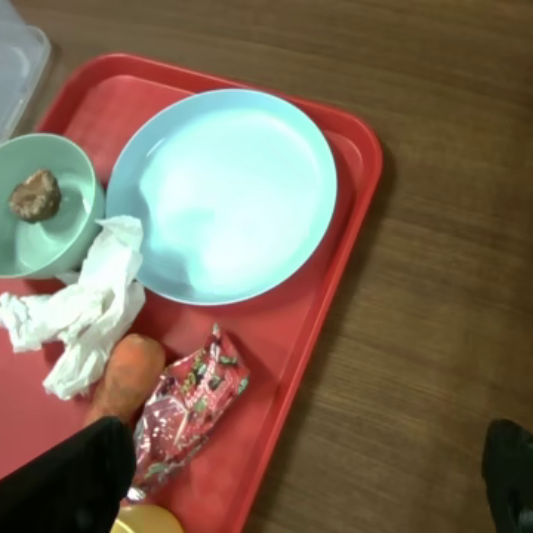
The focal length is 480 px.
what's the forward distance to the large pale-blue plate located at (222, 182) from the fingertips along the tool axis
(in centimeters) 31.6 centimeters
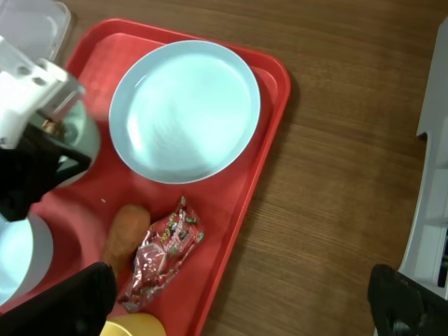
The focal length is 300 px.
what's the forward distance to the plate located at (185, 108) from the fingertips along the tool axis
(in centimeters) 30.1 centimeters
